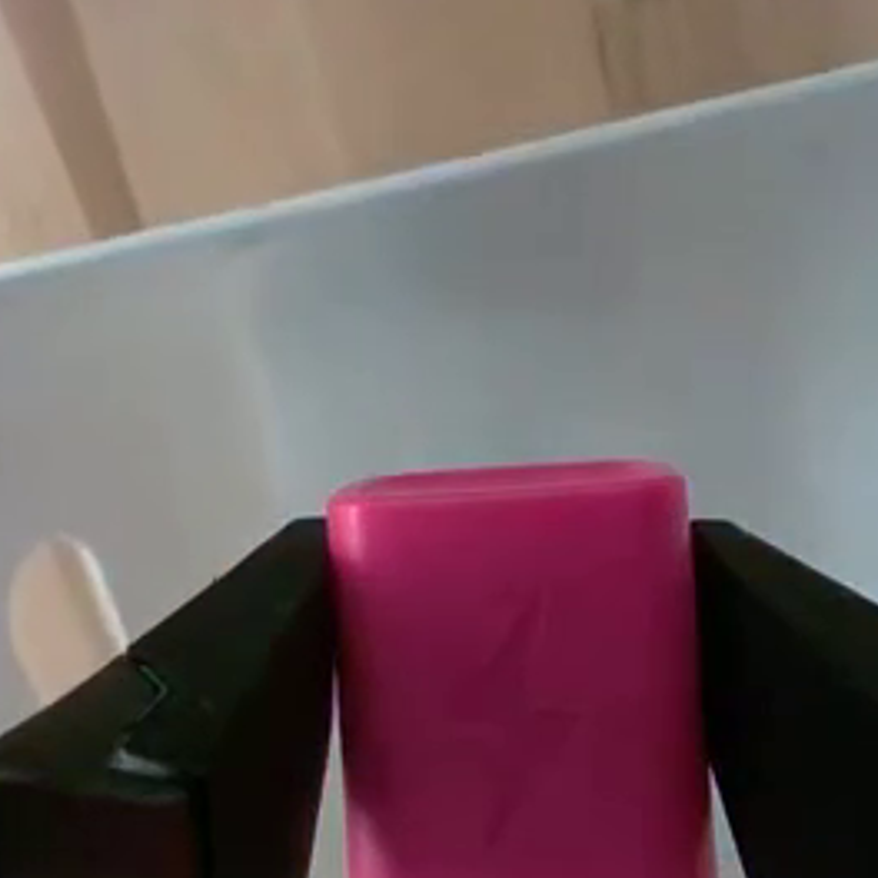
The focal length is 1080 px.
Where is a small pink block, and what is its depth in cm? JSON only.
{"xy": [523, 700], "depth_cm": 9.1}
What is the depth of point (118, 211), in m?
0.20
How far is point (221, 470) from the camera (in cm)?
20.5
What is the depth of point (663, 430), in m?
0.17
